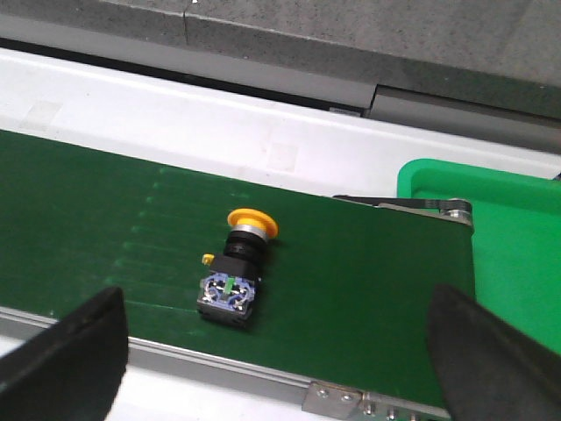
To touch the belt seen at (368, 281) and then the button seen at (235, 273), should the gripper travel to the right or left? left
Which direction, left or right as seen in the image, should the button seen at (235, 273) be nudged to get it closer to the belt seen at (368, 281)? right
